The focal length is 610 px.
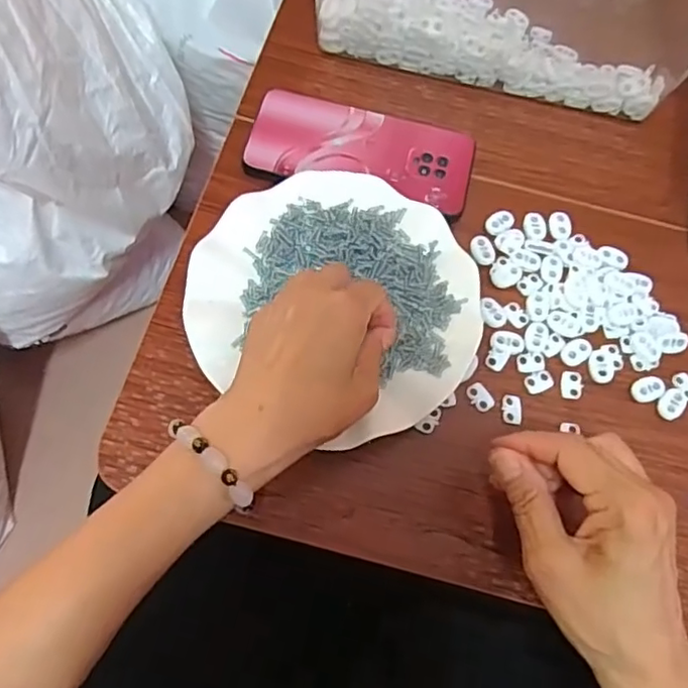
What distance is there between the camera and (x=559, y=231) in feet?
1.464

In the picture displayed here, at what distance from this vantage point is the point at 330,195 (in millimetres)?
427

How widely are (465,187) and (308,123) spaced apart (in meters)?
0.126

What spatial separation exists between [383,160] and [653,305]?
0.215 metres

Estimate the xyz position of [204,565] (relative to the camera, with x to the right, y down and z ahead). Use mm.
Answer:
(-108, 170, 471)

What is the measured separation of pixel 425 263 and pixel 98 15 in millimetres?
473

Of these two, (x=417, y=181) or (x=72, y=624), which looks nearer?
(x=72, y=624)

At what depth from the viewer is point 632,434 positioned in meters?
0.397

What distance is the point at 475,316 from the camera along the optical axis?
39.8 cm

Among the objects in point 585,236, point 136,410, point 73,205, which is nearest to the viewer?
point 136,410

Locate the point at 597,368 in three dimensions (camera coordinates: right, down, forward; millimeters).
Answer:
(168, 16, 408)

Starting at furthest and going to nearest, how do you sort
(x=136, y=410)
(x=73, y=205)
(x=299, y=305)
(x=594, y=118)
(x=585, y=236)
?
(x=73, y=205) > (x=594, y=118) > (x=585, y=236) > (x=136, y=410) > (x=299, y=305)

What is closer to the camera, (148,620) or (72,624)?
(72,624)

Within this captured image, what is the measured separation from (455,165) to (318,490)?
0.256m

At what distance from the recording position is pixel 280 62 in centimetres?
49.7

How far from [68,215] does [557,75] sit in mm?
504

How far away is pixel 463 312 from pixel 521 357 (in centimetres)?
5.0

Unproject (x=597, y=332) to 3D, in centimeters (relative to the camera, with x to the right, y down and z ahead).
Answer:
(17.2, -0.8, 41.9)

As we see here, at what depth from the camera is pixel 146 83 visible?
0.682 m

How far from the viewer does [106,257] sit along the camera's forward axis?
2.362 ft

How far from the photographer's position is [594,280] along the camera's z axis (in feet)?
1.406

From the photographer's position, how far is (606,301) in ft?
1.389

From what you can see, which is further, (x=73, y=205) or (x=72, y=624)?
(x=73, y=205)
